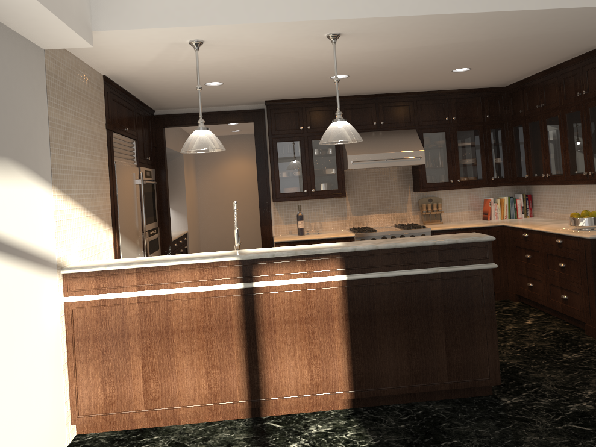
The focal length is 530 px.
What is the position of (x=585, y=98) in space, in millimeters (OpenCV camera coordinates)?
(2767, -1201, 5042)

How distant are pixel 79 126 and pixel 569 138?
4645mm

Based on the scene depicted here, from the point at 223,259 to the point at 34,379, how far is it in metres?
1.24

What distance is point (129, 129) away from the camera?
5.37 m

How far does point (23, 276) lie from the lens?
9.56ft

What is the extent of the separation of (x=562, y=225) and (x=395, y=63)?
8.52 feet

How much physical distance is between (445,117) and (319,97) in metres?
1.60

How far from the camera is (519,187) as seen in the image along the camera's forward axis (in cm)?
701

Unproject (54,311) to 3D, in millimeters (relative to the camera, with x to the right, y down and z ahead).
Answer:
(-1491, 533, 3315)

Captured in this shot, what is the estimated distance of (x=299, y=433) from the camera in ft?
11.2

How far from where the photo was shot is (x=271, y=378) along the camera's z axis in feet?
11.8

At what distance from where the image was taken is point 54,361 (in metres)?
3.29

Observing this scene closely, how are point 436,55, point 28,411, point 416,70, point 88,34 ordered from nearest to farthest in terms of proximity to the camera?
1. point 28,411
2. point 88,34
3. point 436,55
4. point 416,70

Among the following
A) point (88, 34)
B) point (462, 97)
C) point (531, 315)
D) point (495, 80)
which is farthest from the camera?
point (462, 97)

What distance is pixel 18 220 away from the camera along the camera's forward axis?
287 cm

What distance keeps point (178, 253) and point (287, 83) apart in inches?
135

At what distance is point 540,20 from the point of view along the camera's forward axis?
146 inches

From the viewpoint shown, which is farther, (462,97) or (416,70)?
(462,97)

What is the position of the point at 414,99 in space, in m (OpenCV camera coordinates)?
(1.45, -1.55, 6.54)

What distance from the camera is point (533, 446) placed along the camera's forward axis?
3.06 metres

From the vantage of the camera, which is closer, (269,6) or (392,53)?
(269,6)

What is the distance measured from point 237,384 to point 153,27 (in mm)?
2372

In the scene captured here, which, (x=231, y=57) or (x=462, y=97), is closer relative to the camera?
(x=231, y=57)
